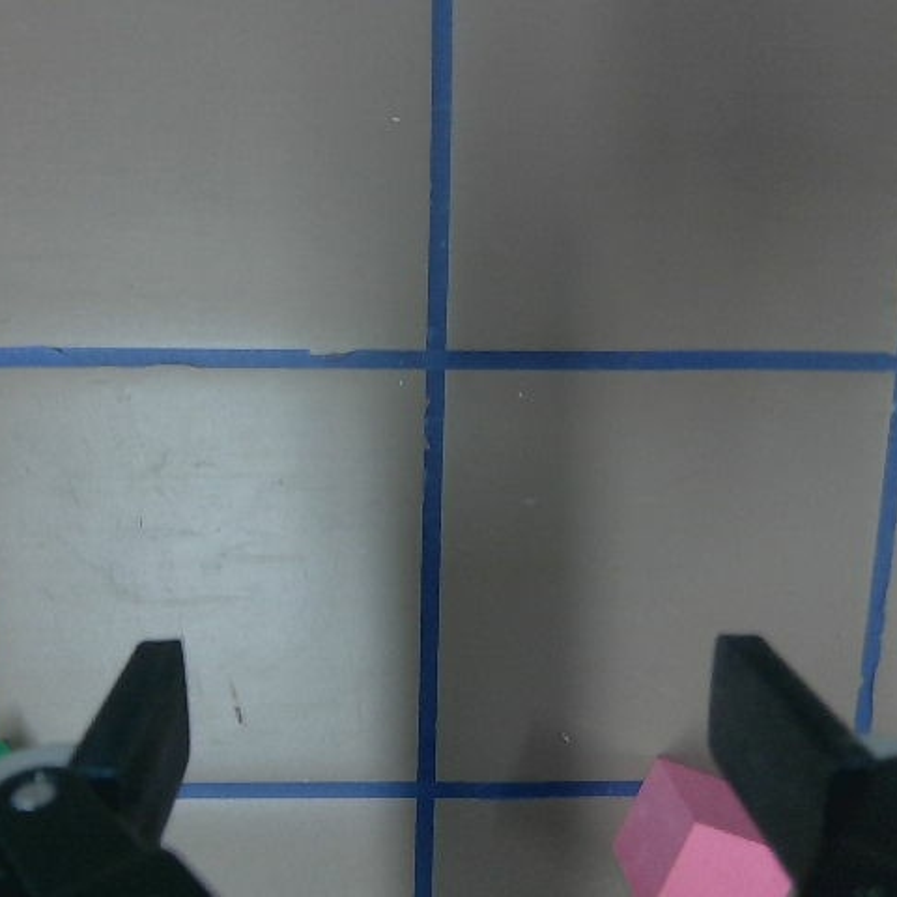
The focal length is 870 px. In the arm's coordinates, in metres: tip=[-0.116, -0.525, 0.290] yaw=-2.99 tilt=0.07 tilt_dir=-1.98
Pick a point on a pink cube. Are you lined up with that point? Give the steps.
Pink cube: at (688, 841)
Spot straight below the gripper: (401, 436)
Error right in the picture ≈ 0.135 m
Error up in the picture ≈ -0.194 m
Picture right, in the arm's axes = (cos(yaw), sin(yaw)) = (cos(-2.99), sin(-2.99)) = (-0.989, -0.151)
Picture up, in the arm's axes = (-sin(yaw), cos(yaw)) = (0.151, -0.989)
Move = error right × picture right + error up × picture up = 0.135 × (-0.989, -0.151) + (-0.194) × (0.151, -0.989) = (-0.163, 0.171) m
Target = tip + move = (-0.116, -0.525) + (-0.163, 0.171) = (-0.279, -0.354) m
Distance to move = √((-0.163)² + 0.171²) = 0.236 m
Lined up (within 0.02 m)? 0.236 ≥ 0.02, so no
